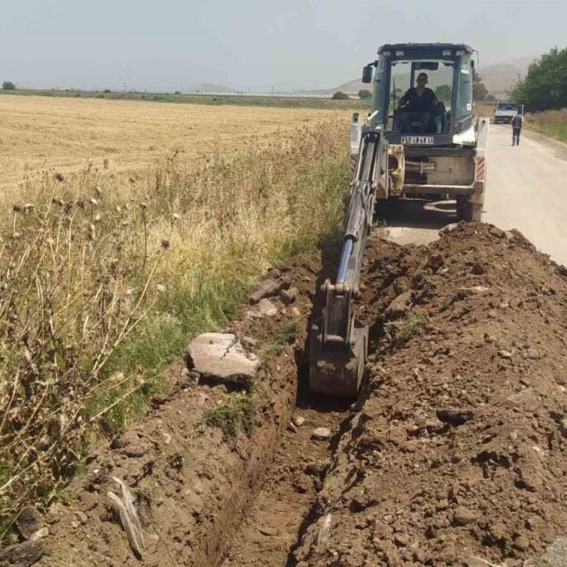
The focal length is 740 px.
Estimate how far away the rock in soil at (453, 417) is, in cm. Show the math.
Edges: (435, 414), (474, 417)
Real span ≈ 23.6 cm
Span in pixels = √((474 - 435)² + (417 - 414)²) = 39 px
Distance from the camera = focal length × real span / span in pixels = 740 × 23.6 / 39 = 447.8 cm
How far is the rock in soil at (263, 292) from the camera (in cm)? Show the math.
Edges: (248, 296), (282, 282)
Real span ≈ 34.9 cm
Span in pixels = √((282 - 248)² + (296 - 282)²) = 37 px
Distance from the camera = focal length × real span / span in pixels = 740 × 34.9 / 37 = 698.0 cm
